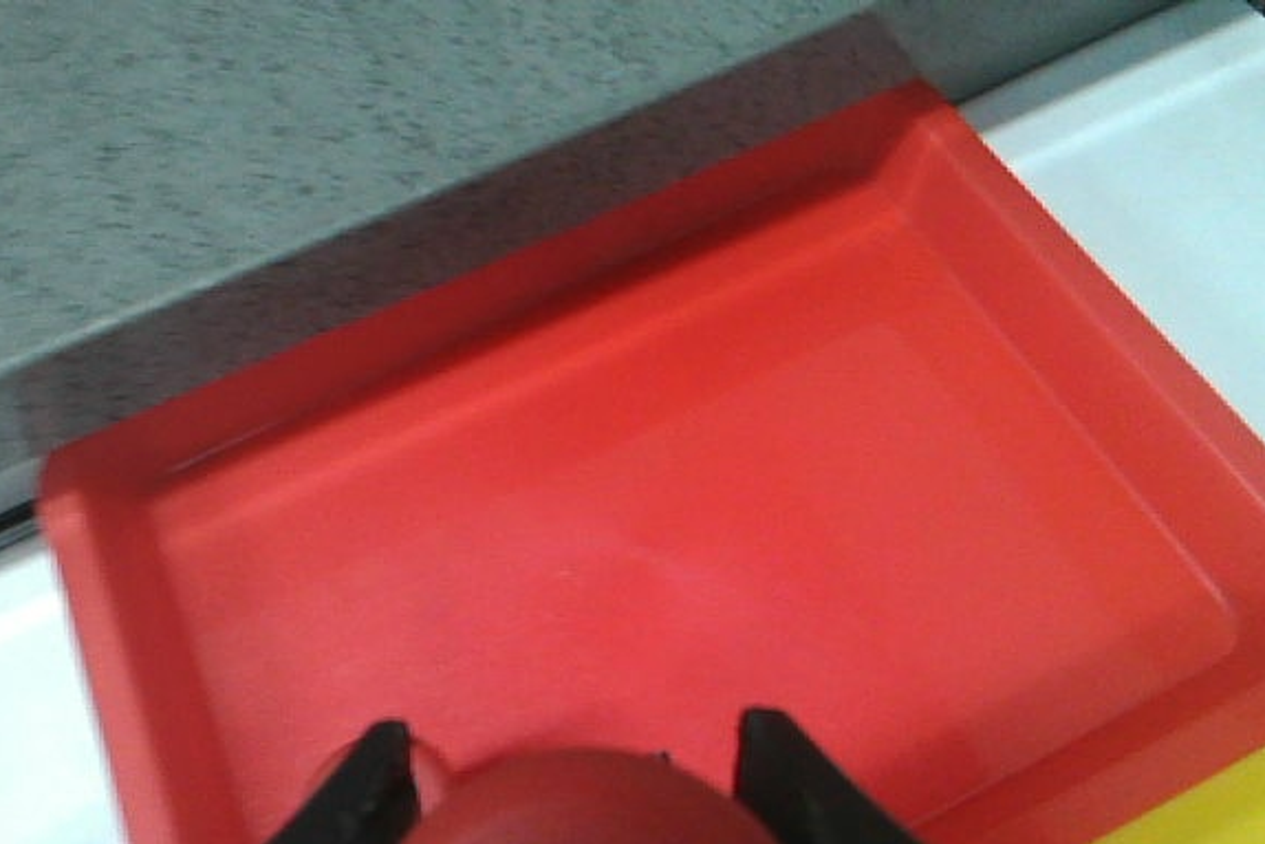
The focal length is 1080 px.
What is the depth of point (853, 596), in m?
0.33
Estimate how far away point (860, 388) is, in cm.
36.6
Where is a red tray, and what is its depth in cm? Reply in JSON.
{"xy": [809, 435], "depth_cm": 36.1}
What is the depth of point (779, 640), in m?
0.33
